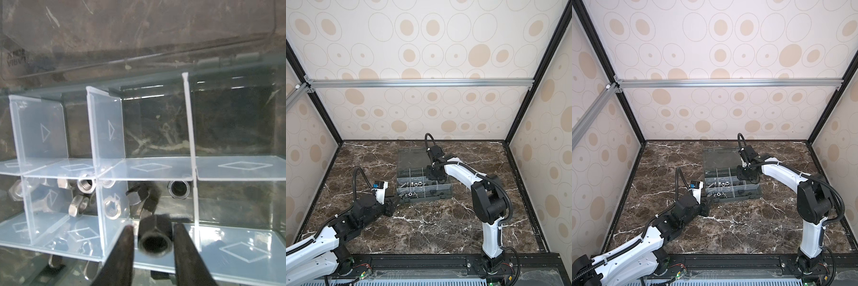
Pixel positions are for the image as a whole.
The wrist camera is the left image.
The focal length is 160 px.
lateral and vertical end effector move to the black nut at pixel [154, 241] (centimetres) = left: 0.0; down: 0.6
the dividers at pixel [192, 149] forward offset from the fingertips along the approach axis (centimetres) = 2.7
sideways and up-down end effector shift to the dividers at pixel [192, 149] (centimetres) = right: 2.4; up: 3.9
